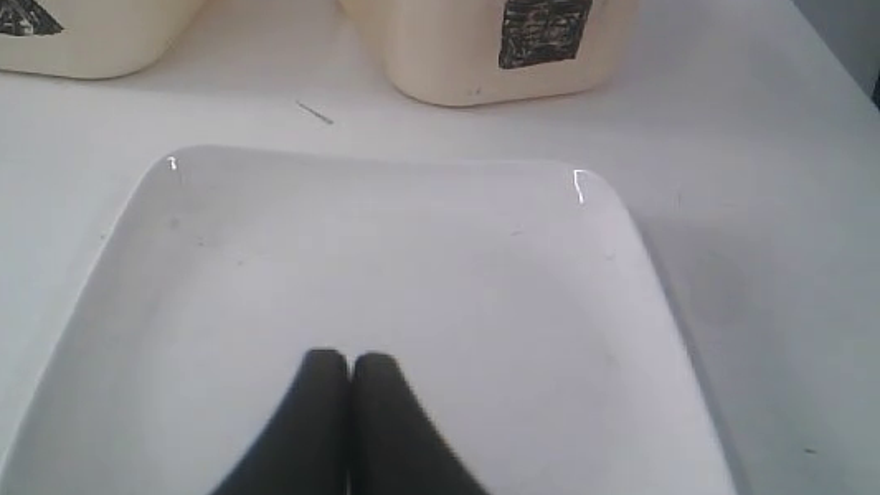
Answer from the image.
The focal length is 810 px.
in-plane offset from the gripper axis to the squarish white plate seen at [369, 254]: 13 mm to the right and 97 mm down
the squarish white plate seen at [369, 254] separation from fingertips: 279 mm
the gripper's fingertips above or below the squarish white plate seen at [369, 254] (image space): below
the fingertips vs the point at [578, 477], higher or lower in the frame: higher
